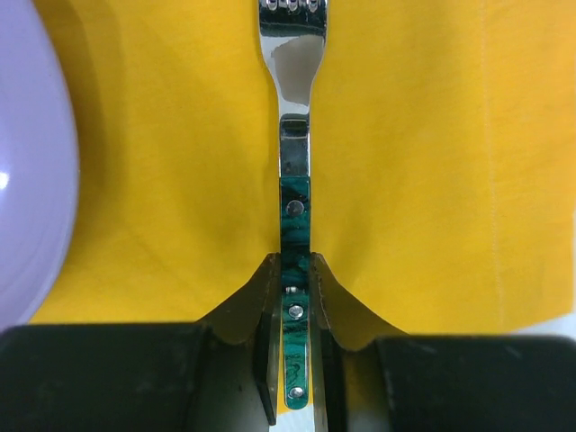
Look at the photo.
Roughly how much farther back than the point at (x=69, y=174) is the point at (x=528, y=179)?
4.5 centimetres
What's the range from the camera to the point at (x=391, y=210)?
15.3 centimetres
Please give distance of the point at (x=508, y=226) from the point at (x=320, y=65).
11.4 centimetres
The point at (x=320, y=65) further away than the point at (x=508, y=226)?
nope
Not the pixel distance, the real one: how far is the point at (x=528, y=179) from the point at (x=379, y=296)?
8.5 centimetres
